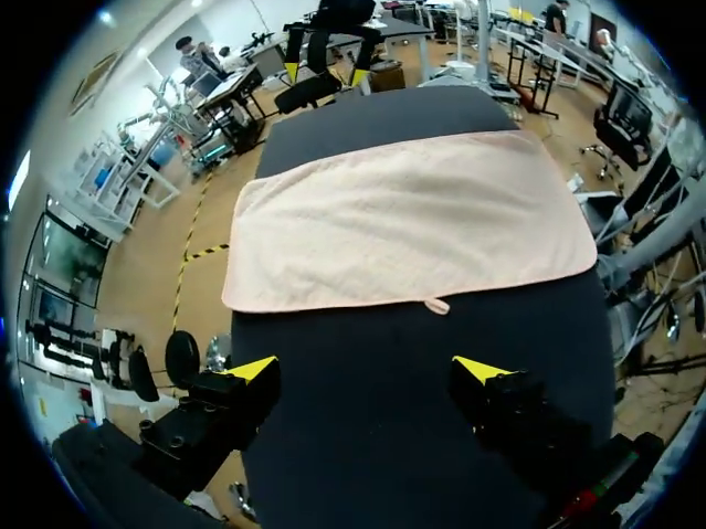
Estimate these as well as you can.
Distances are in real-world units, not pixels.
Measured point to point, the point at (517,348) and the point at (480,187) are 27.3 centimeters apart.
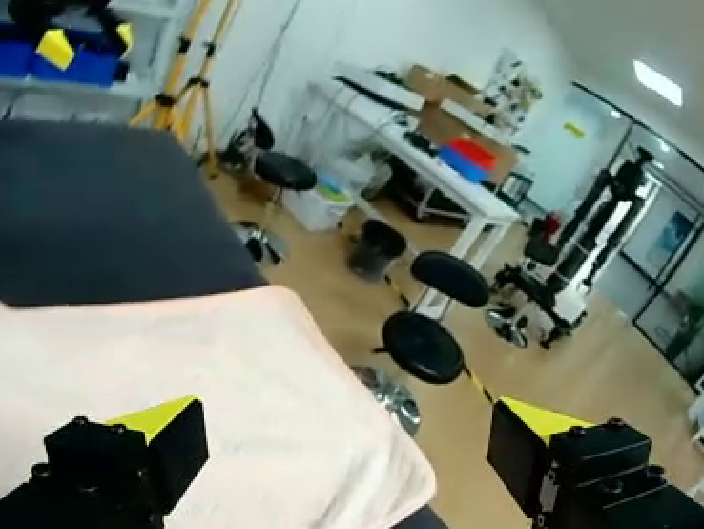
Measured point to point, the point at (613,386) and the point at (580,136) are 281.0 centimeters apart.
